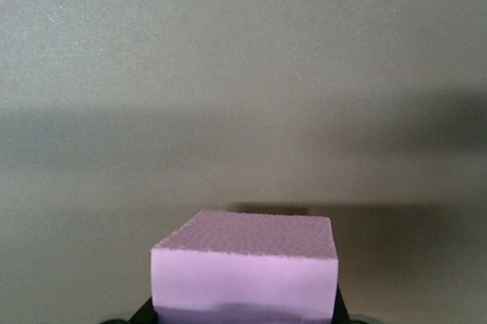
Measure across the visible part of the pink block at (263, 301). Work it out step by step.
True span ≈ 5.6 cm
Edges: (153, 301), (334, 301)
Span in pixels = 334 - 153 = 181 px
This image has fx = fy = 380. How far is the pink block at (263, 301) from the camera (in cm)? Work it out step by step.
Depth = focal length * true span / span in pixels = 380 * 5.6 / 181 = 11.8 cm
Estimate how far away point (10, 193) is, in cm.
19.4
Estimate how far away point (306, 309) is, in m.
0.113
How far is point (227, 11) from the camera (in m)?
0.172
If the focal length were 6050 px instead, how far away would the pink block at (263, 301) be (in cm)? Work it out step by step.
Depth = focal length * true span / span in pixels = 6050 * 5.6 / 181 = 187.2 cm
